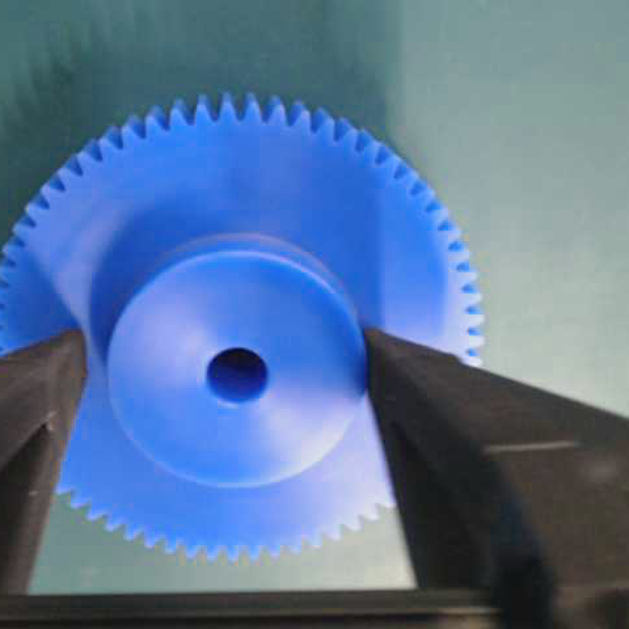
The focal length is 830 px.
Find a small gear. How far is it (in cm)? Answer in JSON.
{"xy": [223, 245], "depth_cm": 15.8}
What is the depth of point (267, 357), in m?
0.164
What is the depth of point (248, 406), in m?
0.167
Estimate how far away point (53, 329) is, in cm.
17.1
